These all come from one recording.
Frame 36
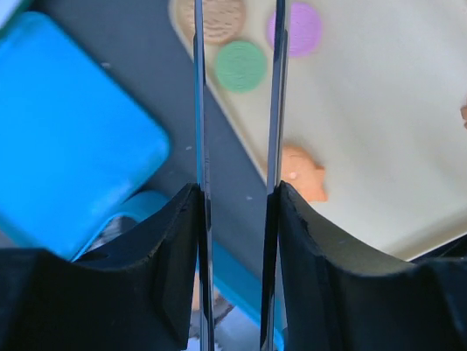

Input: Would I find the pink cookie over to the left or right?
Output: Right.
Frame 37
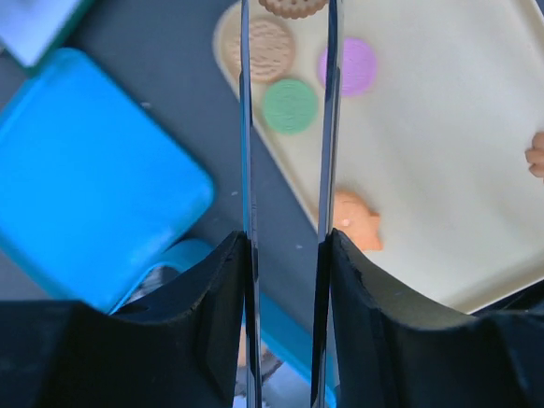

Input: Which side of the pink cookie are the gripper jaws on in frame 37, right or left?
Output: Left.
